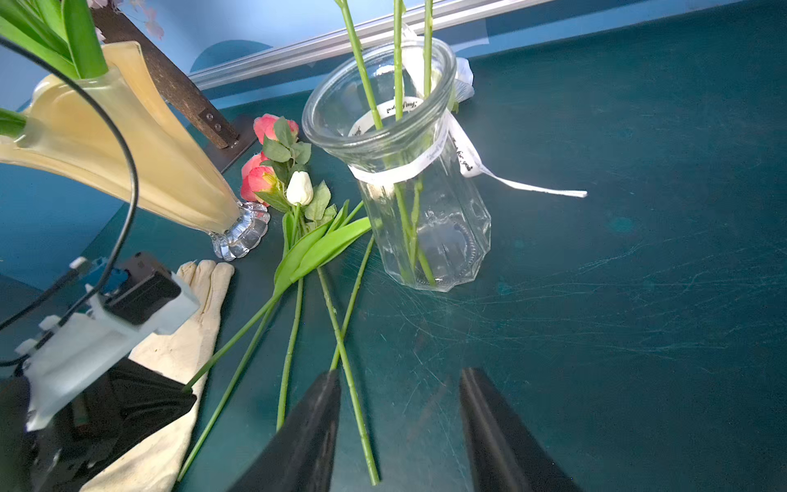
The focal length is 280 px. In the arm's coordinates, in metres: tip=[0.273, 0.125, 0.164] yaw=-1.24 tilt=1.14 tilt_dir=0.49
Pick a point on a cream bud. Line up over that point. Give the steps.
Cream bud: pixel (299, 187)
Spot straight below the gripper: (458, 429)
Offset right in the picture ≈ -0.174 m
Offset up in the picture ≈ 0.257 m
Picture right, in the arm's axes = (cos(yaw), sin(yaw)) = (cos(-1.24), sin(-1.24)) = (0.325, -0.946)
Picture up, in the arm's axes = (-sin(yaw), cos(yaw)) = (0.946, 0.325)
Move = offset right × picture right + offset up × picture up = -0.174 × (0.325, -0.946) + 0.257 × (0.946, 0.325) = (0.187, 0.248) m
Goal = tip + move = (0.273, 0.125) + (0.187, 0.248) = (0.460, 0.373) m
Length of the move = √(0.187² + 0.248²) = 0.311 m
Lined up already (within 0.02 m)? 0.311 ≥ 0.02, so no
